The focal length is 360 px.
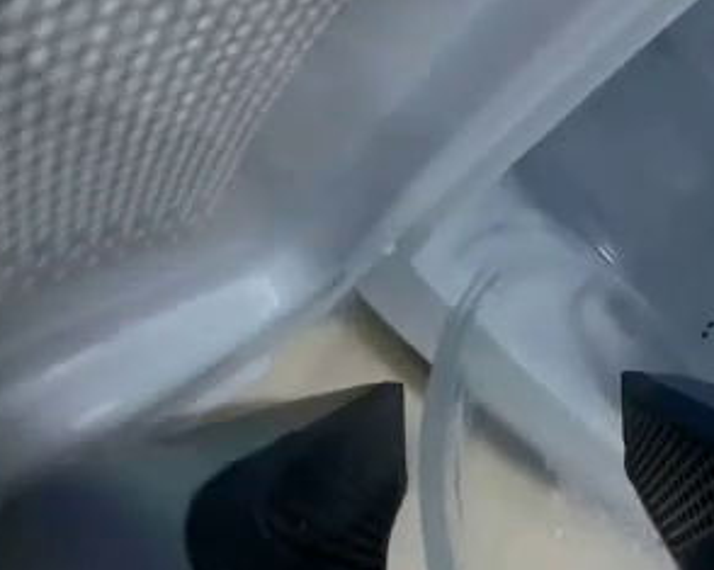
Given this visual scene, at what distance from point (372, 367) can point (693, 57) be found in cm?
31.6

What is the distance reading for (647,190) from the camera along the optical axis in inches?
10.76

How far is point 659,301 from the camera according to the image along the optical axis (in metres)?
0.30

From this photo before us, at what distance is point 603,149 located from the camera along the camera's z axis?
27.9 cm

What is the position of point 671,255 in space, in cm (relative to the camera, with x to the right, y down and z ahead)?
(31.5, -1.5, 28.5)

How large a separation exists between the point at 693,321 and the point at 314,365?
375 mm

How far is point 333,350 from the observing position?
15.7 cm

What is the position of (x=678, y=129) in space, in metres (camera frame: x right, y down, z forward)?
(0.286, -0.136, 0.225)

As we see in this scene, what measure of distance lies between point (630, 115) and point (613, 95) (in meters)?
0.03

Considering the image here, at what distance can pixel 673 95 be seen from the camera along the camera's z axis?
0.21 meters

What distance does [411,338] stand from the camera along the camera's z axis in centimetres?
14.7

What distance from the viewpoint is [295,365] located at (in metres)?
0.15

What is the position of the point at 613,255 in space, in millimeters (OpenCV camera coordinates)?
(262, -21, 320)

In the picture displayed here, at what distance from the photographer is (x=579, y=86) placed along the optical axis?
0.07 metres

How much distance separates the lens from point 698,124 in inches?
8.27
